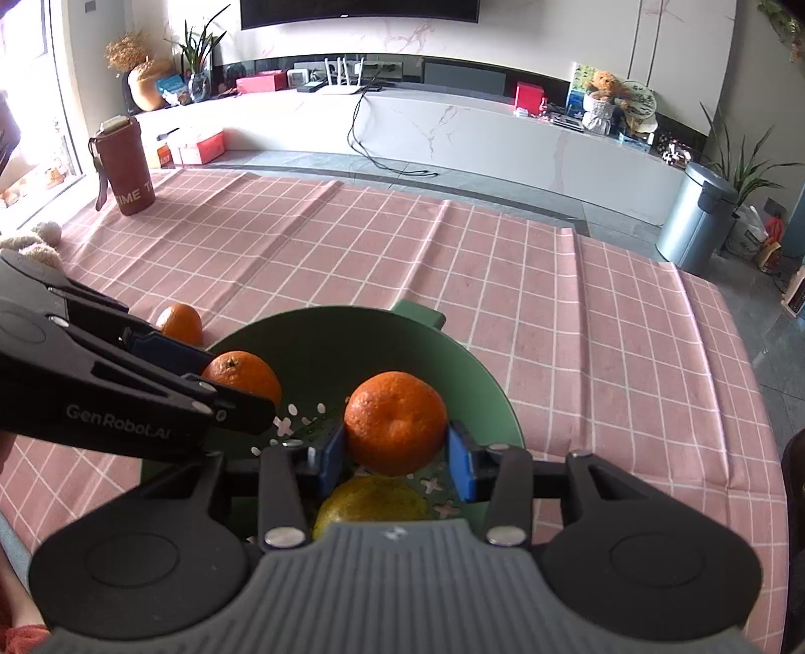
- Find the true width of the big orange at column 395, row 418. A rough figure will do.
- 4 centimetres.
- Which of the big orange at column 395, row 418 and the yellow-green fruit is at the front, depth-wise?
- The big orange.
- Please give distance of the big orange at column 395, row 418 from the yellow-green fruit at column 376, row 498. A rough figure will do.
- 6 centimetres.
